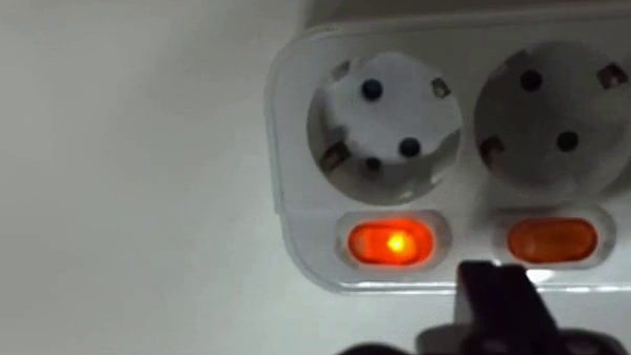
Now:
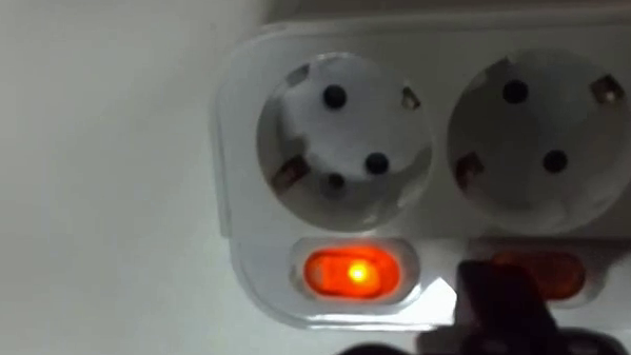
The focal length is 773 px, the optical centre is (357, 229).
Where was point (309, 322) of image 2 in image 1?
[351, 289]
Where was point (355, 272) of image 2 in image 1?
[394, 242]
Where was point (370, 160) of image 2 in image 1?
[403, 144]
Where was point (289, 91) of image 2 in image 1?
[332, 85]
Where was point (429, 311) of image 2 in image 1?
hidden
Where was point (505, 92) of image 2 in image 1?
[522, 81]
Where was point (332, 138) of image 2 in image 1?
[370, 126]
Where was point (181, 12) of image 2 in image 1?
[230, 19]
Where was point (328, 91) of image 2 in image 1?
[366, 84]
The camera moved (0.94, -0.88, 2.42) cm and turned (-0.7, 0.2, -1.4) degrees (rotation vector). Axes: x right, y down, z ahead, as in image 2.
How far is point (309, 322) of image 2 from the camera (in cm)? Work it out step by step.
Same point in image 1: (351, 289)
Lens distortion: small
Corrected for the turn = (351, 289) rotated by (0.7, -0.2, 1.4) degrees = (347, 279)
Disparity in y = 279 - 322 = -43 px
Pixels from centre = 279 - 229 = 50 px
Depth = (focal length * move down - pixels from centre * move ahead) / disparity = (773 * (-0.88) - 50 * 2.42) / (-43) = (-680.24 - 121) / (-43) = -801.24 / (-43) = 18.6 cm
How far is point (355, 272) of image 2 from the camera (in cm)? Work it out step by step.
Same point in image 1: (394, 242)
Lens distortion: small
Corrected for the turn = (394, 242) rotated by (0.7, -0.2, 1.4) degrees = (391, 233)
Disparity in y = 233 - 272 = -39 px
Pixels from centre = 233 - 229 = 4 px
Depth = (focal length * move down - pixels from centre * move ahead) / disparity = (773 * (-0.88) - 4 * 2.42) / (-39) = (-680.24 - 9.68) / (-39) = -689.92 / (-39) = 17.7 cm
